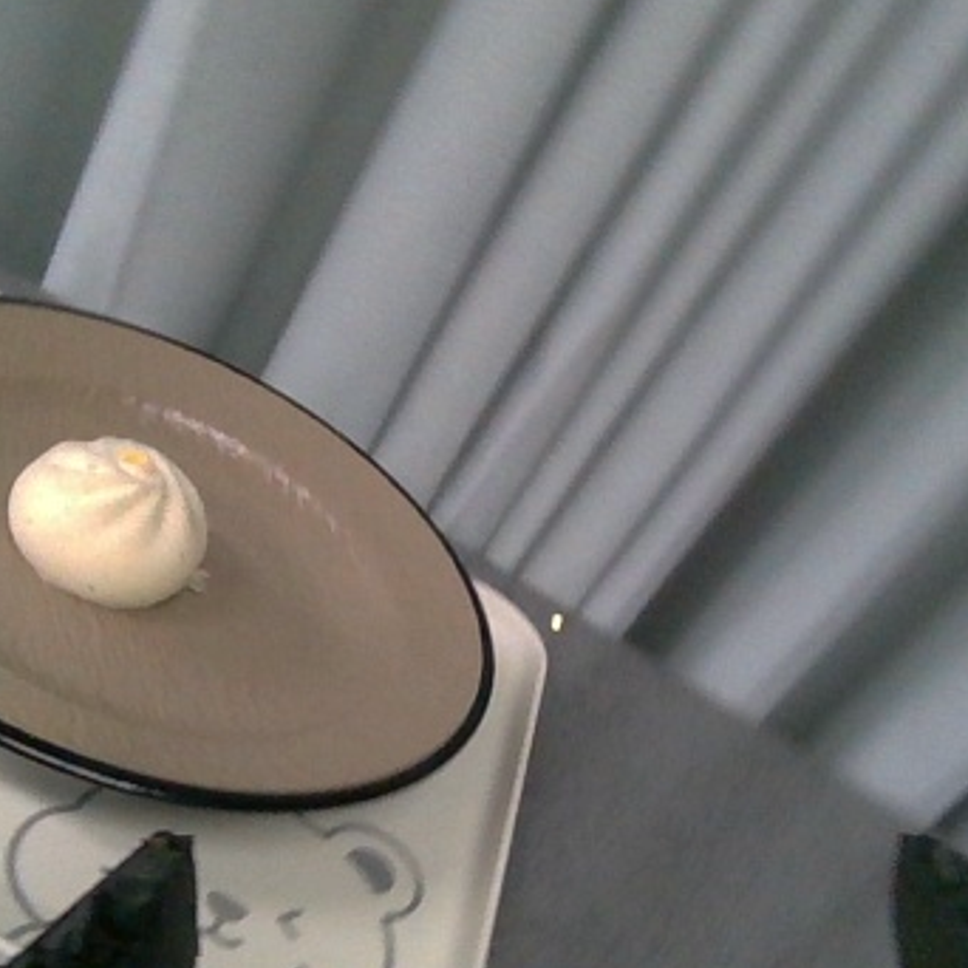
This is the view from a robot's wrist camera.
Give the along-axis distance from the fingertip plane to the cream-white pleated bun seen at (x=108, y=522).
That'd be 21.6 centimeters.
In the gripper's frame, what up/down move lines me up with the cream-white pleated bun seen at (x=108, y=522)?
You'd move 6.9 centimeters down.
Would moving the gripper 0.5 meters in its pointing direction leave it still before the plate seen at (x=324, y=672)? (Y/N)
N
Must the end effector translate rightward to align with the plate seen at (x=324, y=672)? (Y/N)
N
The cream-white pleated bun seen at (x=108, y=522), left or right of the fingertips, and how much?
Maybe 10.2 centimeters to the left.
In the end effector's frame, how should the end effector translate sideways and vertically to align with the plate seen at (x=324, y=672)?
Shift 4.4 centimeters to the left and 12.8 centimeters down.
